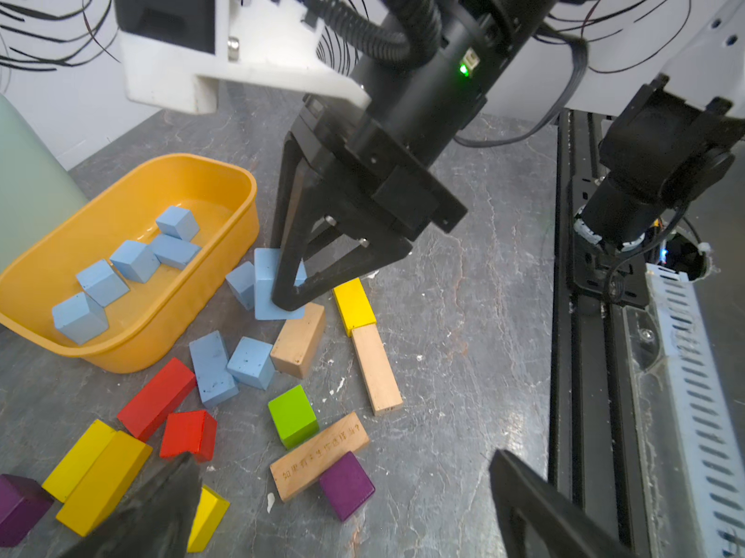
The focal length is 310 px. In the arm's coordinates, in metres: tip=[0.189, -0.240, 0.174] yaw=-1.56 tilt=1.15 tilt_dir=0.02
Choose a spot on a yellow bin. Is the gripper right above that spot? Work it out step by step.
Yellow bin: at (44, 309)
Going straight down, the gripper lands at: (348, 506)
Error right in the image ≈ -0.302 m
Error up in the image ≈ 0.153 m
Image right, in the arm's axes = (cos(yaw), sin(yaw)) = (cos(-1.56), sin(-1.56)) = (0.011, -1.000)
Image up, in the arm's axes = (-sin(yaw), cos(yaw)) = (1.000, 0.011)
Move = error right * image right + error up * image up = -0.302 * (0.011, -1.000) + 0.153 * (1.000, 0.011) = (0.150, 0.304) m
Goal = tip + move = (0.189, -0.240) + (0.150, 0.304) = (0.339, 0.064) m
Length of the move = sqrt(0.150^2 + 0.304^2) = 0.339 m
Lined up (within 0.02 m)? 0.339 >= 0.02, so no
